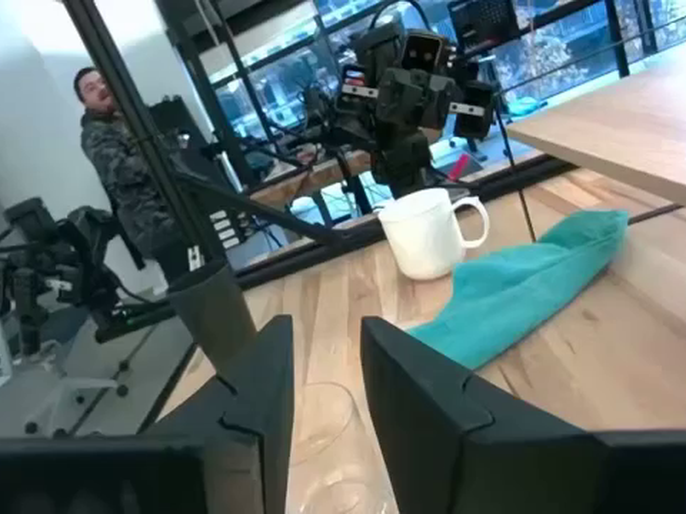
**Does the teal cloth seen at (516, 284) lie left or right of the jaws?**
right

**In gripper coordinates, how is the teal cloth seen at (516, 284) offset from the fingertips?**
right by 20.2 centimeters, down by 12.6 centimeters and forward by 31.2 centimeters

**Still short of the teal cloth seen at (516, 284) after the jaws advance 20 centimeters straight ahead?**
yes

